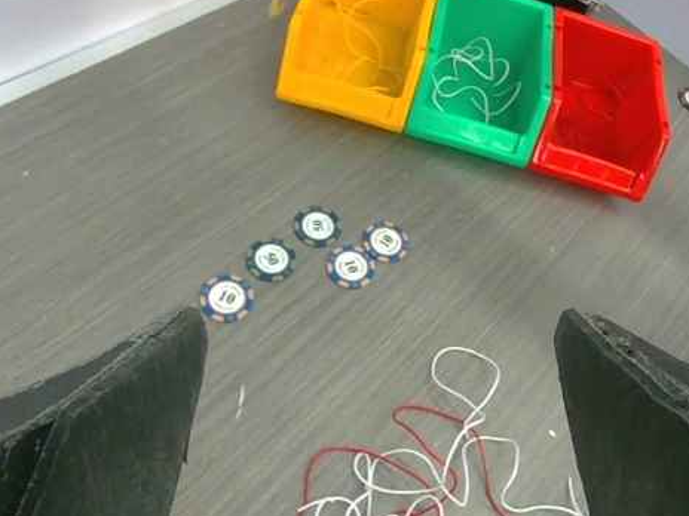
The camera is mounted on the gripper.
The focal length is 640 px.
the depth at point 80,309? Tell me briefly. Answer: The range from the camera to point 80,309 is 0.486 m.
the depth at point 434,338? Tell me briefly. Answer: The range from the camera to point 434,338 is 0.520 m.
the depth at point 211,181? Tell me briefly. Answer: The range from the camera to point 211,181 is 0.558 m.
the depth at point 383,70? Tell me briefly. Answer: The range from the camera to point 383,70 is 0.655 m.
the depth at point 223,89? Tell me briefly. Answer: The range from the camera to point 223,89 is 0.612 m.
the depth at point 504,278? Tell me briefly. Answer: The range from the camera to point 504,278 is 0.558 m.
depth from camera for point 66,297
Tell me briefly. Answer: The depth of point 66,297 is 0.489 m.
